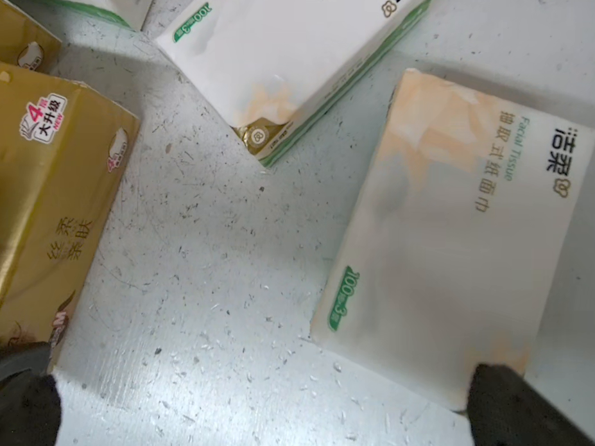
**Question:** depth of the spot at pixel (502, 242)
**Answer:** ~20.7cm.

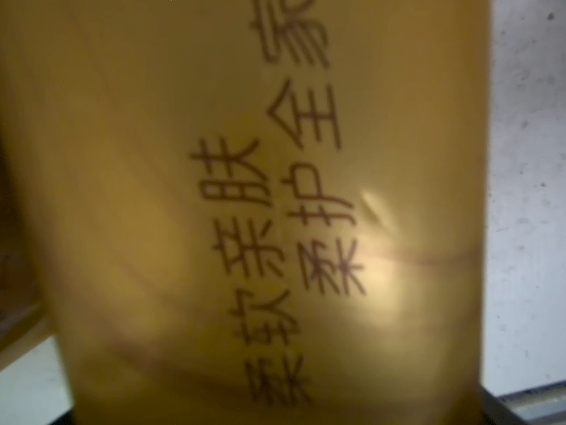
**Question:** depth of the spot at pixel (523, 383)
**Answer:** ~13.1cm.

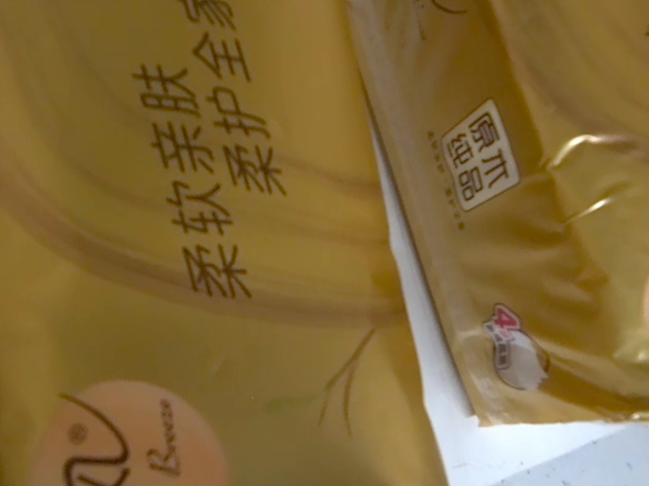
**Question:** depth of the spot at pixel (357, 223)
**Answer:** ~10.0cm.

